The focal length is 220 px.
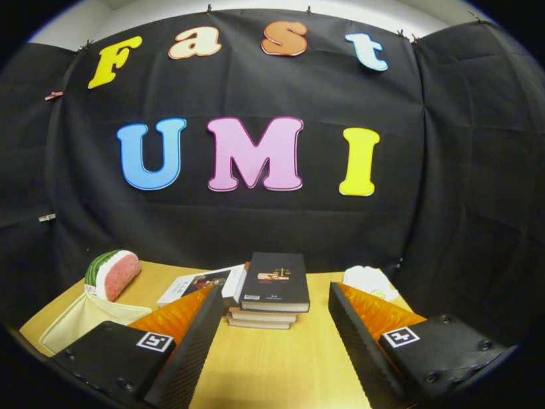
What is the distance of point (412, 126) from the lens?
776 mm

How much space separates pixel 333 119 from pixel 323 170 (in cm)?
23.2

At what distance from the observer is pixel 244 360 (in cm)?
35.9

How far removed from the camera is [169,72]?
0.653 meters

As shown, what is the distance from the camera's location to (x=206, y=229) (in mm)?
817

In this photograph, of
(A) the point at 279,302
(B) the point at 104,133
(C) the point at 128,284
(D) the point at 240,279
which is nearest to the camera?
(A) the point at 279,302

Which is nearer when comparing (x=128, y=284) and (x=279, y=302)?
(x=279, y=302)

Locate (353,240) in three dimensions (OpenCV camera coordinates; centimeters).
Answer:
(34.7, 17.6, 87.0)

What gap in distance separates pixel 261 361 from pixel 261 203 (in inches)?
23.74

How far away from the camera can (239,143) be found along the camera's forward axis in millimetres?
751

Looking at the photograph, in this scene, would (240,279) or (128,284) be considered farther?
(128,284)

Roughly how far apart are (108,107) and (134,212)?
57.0 centimetres

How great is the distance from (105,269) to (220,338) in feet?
1.383

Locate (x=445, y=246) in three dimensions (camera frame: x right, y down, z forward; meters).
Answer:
(0.757, 0.213, 0.710)

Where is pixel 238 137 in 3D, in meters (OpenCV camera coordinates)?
(-0.123, -0.280, 0.745)

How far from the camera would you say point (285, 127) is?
746 mm

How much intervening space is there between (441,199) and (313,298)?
738mm

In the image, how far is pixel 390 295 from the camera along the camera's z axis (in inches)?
18.28

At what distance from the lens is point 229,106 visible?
0.714 metres

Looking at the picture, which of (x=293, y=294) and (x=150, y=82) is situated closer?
(x=293, y=294)

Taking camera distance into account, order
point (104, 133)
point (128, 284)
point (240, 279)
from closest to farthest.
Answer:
point (240, 279), point (128, 284), point (104, 133)

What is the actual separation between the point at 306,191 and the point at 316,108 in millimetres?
372

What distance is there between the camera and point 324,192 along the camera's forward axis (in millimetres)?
813
